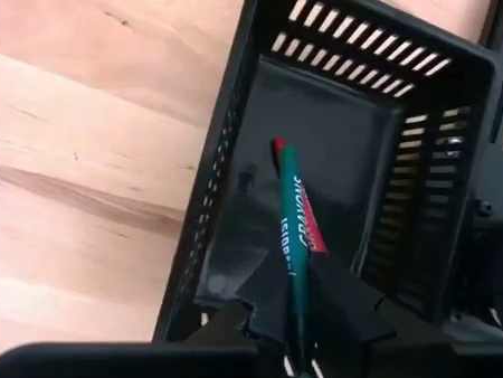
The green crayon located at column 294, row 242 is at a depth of eleven centimetres.
